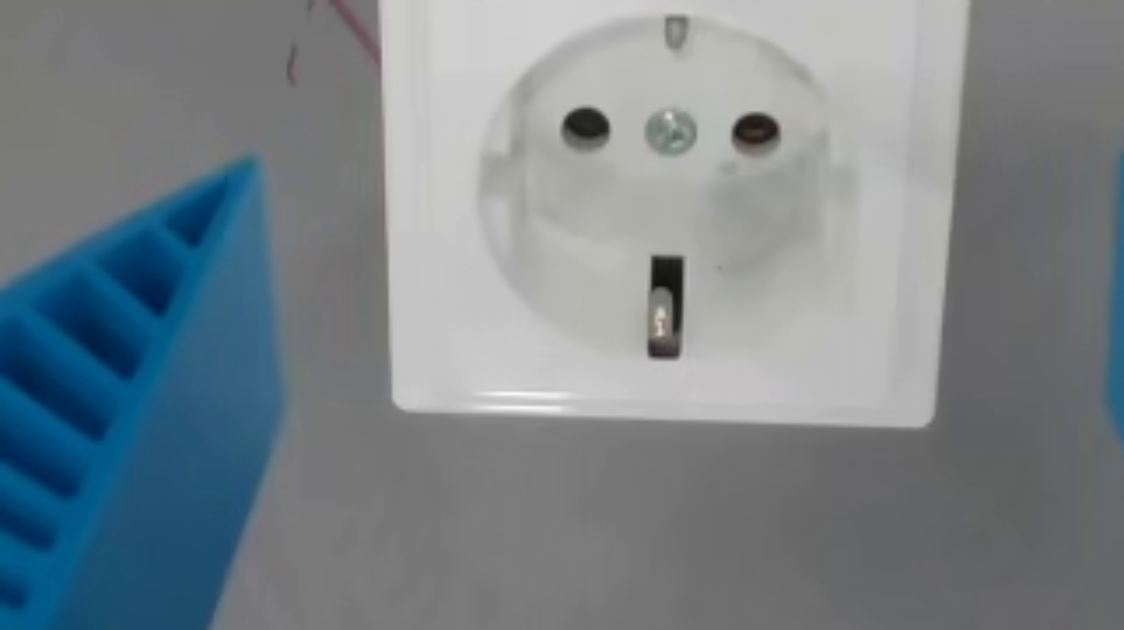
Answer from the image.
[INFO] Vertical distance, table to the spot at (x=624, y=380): 0.050 m
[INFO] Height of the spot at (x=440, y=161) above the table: 0.049 m
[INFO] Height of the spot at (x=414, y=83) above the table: 0.049 m
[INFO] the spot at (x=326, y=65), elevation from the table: 0.000 m
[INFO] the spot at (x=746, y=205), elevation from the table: 0.035 m
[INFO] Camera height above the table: 0.252 m
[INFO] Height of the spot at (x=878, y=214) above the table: 0.050 m
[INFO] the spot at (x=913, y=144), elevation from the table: 0.048 m
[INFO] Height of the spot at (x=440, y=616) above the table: 0.000 m
